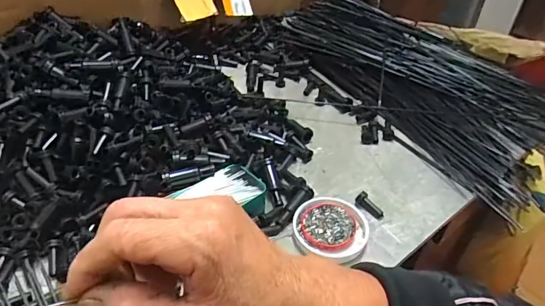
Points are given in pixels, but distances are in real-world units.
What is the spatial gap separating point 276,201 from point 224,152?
0.329 feet

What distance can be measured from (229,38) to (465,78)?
0.475 metres

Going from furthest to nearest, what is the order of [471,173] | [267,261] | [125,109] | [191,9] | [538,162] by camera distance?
[538,162] → [191,9] → [471,173] → [125,109] → [267,261]

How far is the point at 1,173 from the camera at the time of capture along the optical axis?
0.482 metres

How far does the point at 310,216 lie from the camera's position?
0.537 m

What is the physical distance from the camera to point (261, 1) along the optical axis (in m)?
1.026

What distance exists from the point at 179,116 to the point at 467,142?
44.4 centimetres

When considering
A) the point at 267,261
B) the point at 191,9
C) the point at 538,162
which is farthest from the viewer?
the point at 538,162

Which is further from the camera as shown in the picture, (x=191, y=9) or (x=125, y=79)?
(x=191, y=9)

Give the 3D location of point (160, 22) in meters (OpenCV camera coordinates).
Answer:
(-0.223, -0.259, 0.848)

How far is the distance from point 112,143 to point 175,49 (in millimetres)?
337

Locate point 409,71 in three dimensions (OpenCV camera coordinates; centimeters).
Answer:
(25.7, -15.3, 79.9)

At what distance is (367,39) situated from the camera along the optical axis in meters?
0.830

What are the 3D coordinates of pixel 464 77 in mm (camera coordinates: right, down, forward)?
(360, -142, 798)

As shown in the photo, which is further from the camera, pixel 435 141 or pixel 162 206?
pixel 435 141

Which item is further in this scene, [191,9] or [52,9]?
[191,9]

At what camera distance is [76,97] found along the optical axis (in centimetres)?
54.2

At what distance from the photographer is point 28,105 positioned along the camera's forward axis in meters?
0.549

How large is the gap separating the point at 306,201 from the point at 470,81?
443 mm

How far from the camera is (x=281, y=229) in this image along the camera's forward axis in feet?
1.711

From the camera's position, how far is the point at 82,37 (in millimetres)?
681

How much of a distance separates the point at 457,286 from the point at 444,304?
0.024 meters

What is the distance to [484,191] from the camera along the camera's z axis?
0.605 meters
